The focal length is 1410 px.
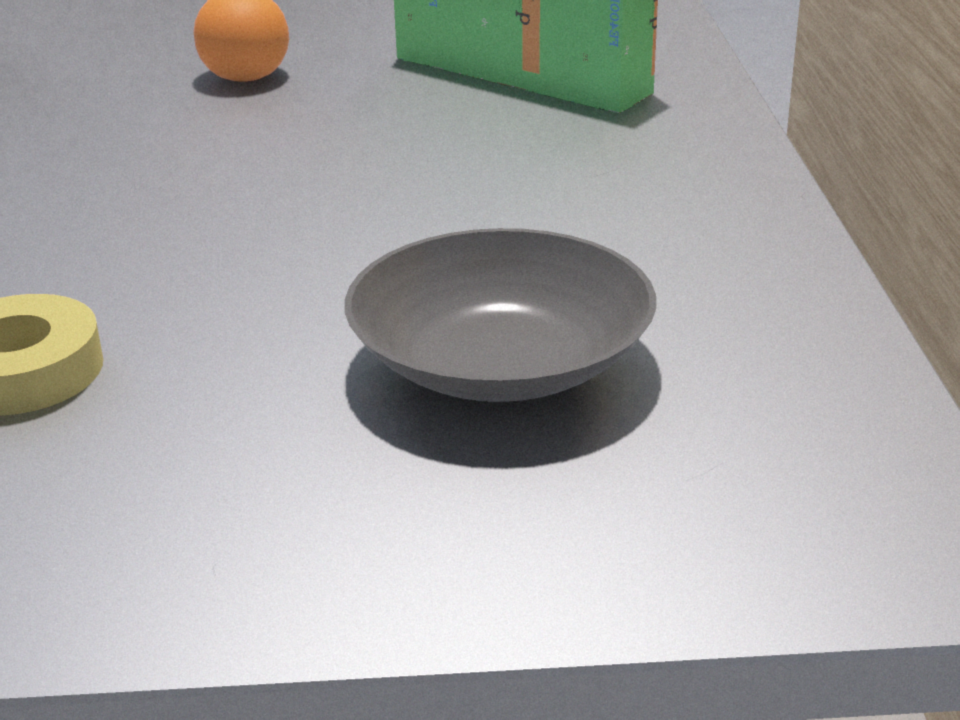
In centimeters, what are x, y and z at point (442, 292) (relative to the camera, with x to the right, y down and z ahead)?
(-1.7, -3.1, 64.3)

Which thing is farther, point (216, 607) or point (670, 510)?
point (670, 510)

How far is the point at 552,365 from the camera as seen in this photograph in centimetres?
60.1

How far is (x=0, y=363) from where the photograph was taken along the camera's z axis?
583 mm

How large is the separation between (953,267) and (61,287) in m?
0.86

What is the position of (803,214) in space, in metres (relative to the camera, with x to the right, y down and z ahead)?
(0.168, -0.075, 0.731)

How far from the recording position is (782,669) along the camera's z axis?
1.495 ft

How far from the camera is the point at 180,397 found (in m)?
0.59

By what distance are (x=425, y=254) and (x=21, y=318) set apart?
181 mm

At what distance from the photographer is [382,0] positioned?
3.473 feet

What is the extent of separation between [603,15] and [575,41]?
0.03 metres

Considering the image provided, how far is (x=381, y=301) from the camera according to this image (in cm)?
62.1

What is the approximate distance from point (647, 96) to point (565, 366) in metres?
0.33

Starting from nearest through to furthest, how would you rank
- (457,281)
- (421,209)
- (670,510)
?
(670,510)
(457,281)
(421,209)

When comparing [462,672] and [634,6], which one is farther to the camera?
[634,6]

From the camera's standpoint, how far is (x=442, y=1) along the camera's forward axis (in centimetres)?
90.1

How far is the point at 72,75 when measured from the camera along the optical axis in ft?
3.06
